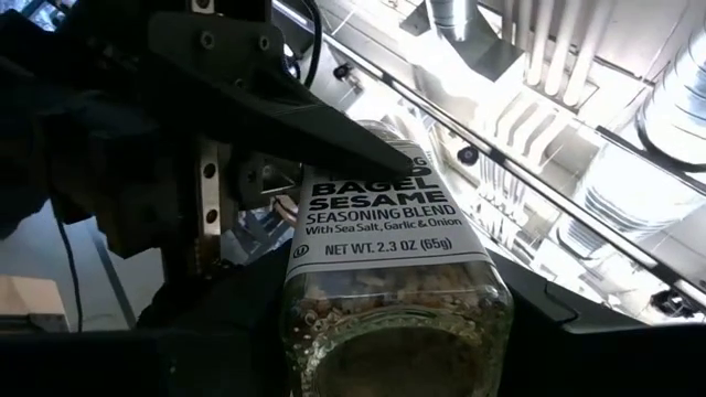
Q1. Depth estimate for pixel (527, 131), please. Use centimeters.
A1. 286.7

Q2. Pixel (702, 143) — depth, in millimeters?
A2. 1657

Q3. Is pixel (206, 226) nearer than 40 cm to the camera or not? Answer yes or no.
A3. Yes.

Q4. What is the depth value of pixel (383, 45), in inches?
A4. 138.8

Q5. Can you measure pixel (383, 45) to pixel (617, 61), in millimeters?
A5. 2076

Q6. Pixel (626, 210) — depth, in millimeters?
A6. 2435

